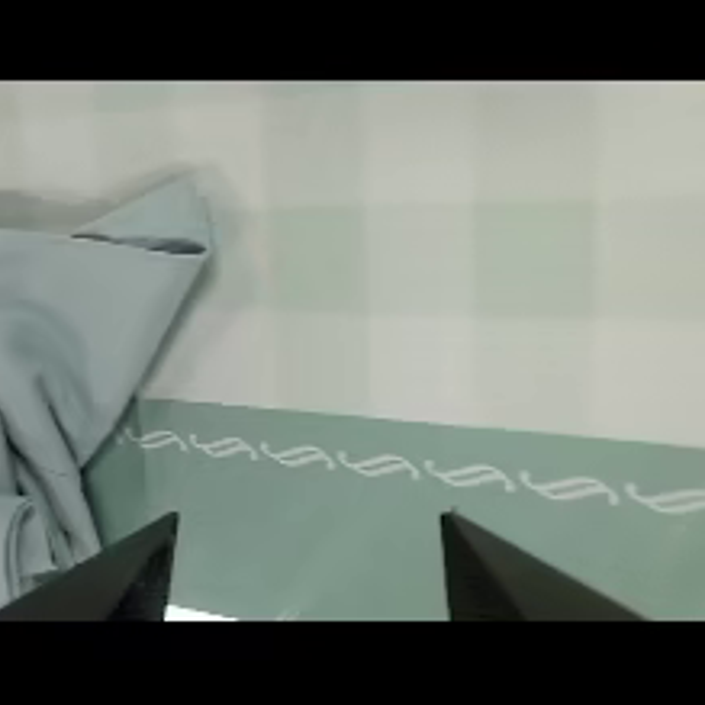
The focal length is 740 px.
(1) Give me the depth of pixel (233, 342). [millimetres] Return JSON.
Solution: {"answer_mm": 308}
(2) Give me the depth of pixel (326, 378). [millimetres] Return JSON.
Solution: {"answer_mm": 294}
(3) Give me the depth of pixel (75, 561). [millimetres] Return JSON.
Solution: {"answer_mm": 348}
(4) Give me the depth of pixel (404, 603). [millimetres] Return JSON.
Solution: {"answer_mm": 290}
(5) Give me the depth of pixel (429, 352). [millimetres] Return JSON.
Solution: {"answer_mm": 278}
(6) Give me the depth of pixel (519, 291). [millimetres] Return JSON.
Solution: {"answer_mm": 264}
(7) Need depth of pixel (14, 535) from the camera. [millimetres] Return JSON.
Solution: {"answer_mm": 326}
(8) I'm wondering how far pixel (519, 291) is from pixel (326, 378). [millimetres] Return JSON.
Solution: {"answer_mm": 81}
